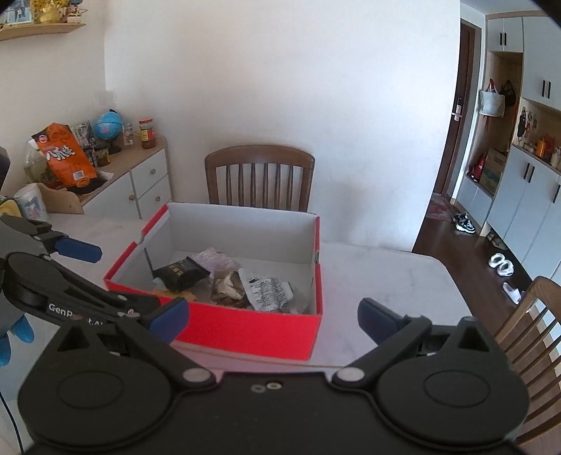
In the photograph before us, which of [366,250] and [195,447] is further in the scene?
[366,250]

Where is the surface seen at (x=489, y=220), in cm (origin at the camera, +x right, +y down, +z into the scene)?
(202.7, -18.5, 184.8)

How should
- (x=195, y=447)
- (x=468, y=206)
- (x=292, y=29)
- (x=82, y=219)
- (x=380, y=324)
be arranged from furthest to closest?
(x=468, y=206) → (x=292, y=29) → (x=82, y=219) → (x=380, y=324) → (x=195, y=447)

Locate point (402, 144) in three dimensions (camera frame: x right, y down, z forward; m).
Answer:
(0.559, -0.420, 0.997)

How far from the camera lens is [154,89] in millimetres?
961

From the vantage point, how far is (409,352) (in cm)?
7.0

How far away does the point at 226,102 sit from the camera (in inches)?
38.82

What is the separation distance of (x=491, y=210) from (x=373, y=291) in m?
2.33

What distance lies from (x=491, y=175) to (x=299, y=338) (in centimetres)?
262.4

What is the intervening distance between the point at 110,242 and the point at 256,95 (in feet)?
2.64

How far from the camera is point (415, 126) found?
0.94 meters

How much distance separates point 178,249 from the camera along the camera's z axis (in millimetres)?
508

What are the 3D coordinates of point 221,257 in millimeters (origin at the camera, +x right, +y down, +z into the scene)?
(-90, 30, 435)

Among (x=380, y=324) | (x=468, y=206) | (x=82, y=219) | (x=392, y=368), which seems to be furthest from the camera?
(x=468, y=206)

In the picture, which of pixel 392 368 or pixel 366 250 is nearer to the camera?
pixel 392 368

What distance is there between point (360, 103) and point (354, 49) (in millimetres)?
235

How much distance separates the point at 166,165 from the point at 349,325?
3.784ft

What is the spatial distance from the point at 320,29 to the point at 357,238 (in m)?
1.01

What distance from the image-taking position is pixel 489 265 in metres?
1.63

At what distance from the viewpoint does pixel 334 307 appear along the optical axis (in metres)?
0.41

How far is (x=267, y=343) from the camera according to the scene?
1.015 feet

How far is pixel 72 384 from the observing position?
0.04 meters

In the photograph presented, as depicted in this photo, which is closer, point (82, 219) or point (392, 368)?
point (392, 368)
